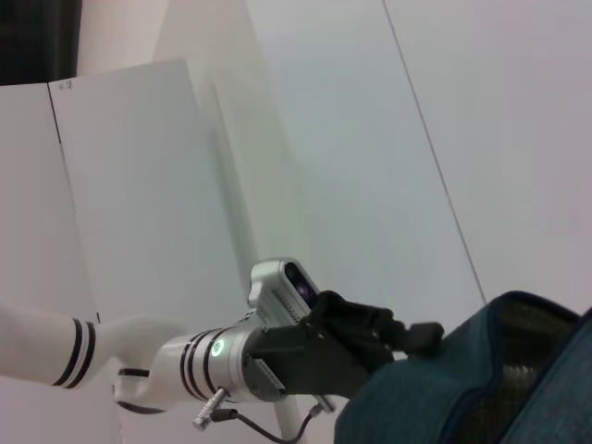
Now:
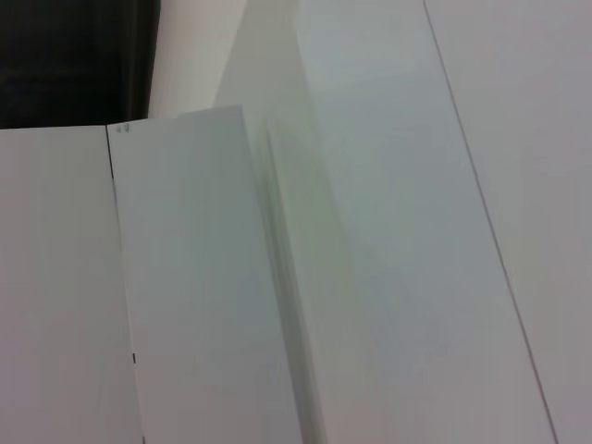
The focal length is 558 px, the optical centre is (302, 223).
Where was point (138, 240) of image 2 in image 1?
[90, 195]
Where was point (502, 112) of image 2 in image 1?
[434, 46]
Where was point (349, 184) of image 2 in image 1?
[298, 125]
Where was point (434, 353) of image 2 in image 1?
[383, 268]
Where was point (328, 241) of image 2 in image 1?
[281, 182]
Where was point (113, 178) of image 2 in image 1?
[59, 135]
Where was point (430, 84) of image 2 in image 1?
[370, 25]
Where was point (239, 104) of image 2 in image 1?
[180, 56]
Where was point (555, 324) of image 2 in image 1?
[483, 224]
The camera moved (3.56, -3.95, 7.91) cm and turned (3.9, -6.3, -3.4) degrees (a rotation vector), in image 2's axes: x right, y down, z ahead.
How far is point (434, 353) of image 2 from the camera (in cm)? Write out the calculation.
Match in image 1: (383, 268)
Lens distortion: small
Without the rotation = (383, 268) rotated by (-3.9, 6.3, 3.4) degrees = (444, 315)
Shift in y = 315 - 353 = -38 px
Pixels from centre = 315 - 223 = 92 px
Depth = (focal length * move down - pixels from centre * move ahead) / shift = (558 * (-3.95) - 92 * 7.91) / (-38) = (-2204.1 - 727.72) / (-38) = -2931.82 / (-38) = 77.2 cm
